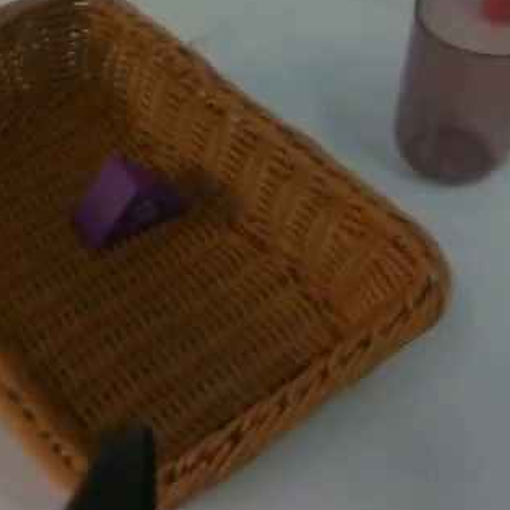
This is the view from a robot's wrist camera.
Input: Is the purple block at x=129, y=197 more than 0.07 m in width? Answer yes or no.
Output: no
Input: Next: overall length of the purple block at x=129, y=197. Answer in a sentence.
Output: Measured end to end, the purple block at x=129, y=197 is approximately 0.06 m.
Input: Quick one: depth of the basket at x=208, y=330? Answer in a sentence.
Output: From the viewpoint of this photo, the basket at x=208, y=330 is 0.49 m away.
